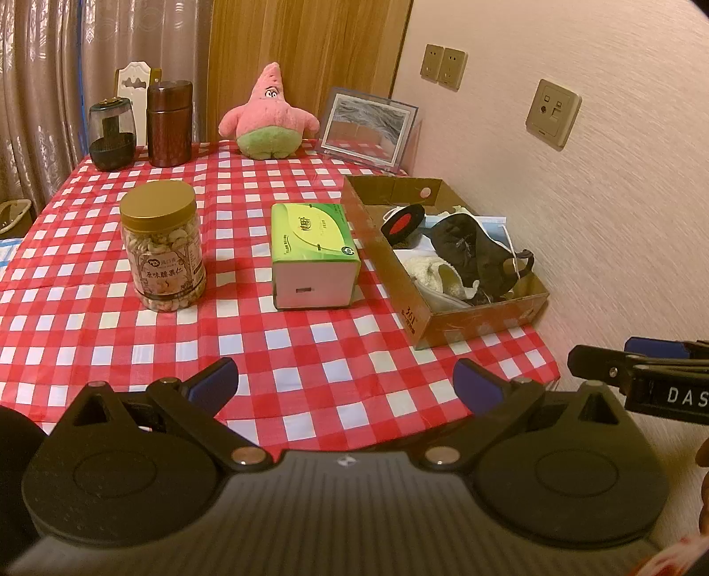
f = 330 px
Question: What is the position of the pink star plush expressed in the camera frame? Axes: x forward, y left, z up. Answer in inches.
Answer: (25.6, 6.6, 13.5)

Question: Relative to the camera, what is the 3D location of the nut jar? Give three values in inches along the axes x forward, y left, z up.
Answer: (12.3, 7.7, 1.2)

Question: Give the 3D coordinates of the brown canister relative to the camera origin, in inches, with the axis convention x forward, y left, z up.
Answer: (22.9, 15.0, 13.4)

